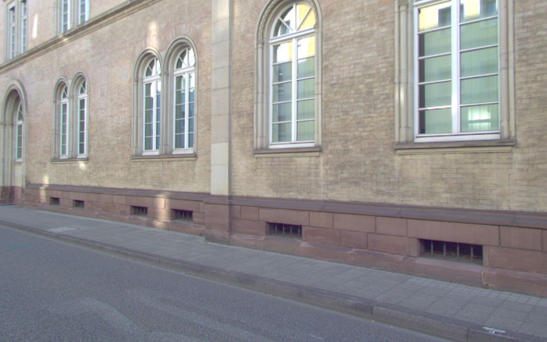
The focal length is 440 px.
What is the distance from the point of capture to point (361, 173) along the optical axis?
22.7ft

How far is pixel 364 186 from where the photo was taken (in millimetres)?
6887

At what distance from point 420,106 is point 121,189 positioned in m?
8.63

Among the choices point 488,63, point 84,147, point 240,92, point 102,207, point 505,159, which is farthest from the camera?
point 84,147

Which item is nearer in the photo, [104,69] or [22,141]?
[104,69]

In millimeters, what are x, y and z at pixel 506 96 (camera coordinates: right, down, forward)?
(2903, -906, 5677)

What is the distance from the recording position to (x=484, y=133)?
6.00 metres

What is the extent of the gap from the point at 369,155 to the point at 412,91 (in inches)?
43.3

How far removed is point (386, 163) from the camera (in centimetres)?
667

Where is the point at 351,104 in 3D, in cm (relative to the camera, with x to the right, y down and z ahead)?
(121, -102, 702)

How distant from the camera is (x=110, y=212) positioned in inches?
491

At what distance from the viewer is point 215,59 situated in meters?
9.05

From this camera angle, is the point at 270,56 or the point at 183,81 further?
the point at 183,81

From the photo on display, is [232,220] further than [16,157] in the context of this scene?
No

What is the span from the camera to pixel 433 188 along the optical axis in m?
6.19

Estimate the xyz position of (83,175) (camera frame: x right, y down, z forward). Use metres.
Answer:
(-6.00, 0.12, 13.76)

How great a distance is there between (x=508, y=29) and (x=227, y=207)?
5469 millimetres

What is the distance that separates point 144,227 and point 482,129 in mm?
7993

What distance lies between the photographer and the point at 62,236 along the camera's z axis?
10267mm

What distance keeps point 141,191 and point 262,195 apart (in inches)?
179

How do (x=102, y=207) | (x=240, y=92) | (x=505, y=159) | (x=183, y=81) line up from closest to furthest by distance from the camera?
(x=505, y=159)
(x=240, y=92)
(x=183, y=81)
(x=102, y=207)

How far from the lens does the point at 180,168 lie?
411 inches

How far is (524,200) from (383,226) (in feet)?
6.04
